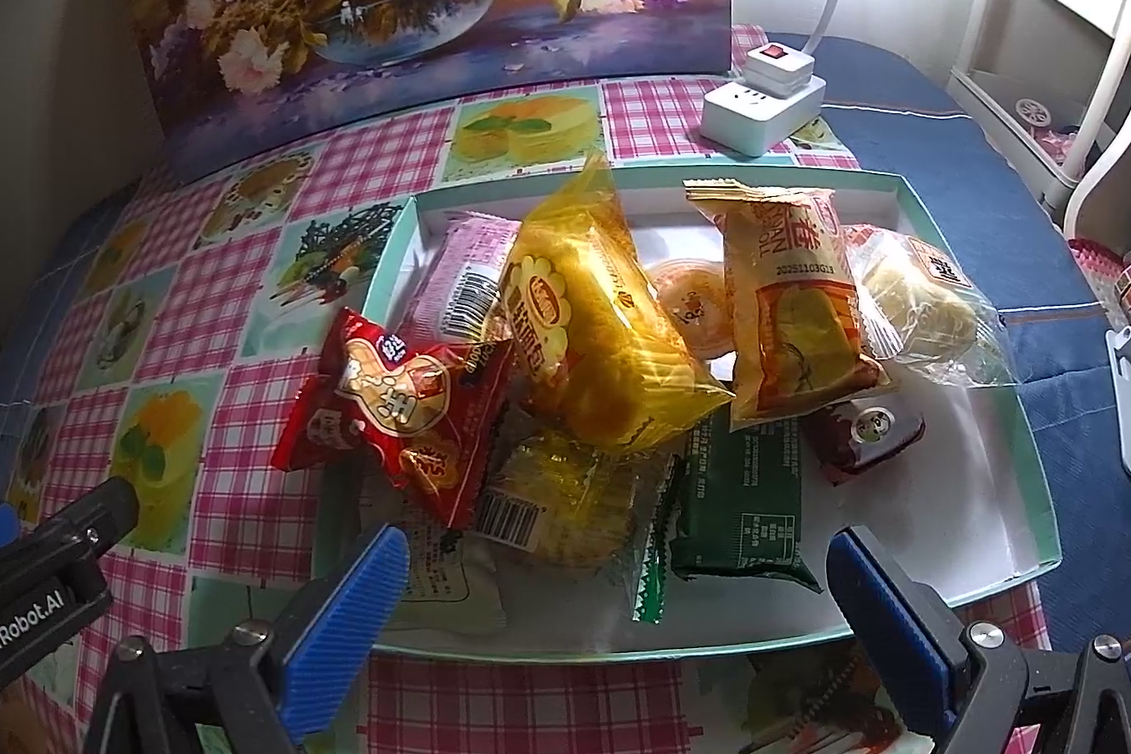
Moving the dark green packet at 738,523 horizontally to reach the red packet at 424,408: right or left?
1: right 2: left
2: left
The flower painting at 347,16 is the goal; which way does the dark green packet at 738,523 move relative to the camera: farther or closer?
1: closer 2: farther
2: farther
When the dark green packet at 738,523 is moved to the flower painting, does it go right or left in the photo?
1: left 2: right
1: left
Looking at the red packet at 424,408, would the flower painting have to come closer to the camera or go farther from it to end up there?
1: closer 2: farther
1: closer
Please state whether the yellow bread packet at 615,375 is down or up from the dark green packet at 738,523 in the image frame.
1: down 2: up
2: up
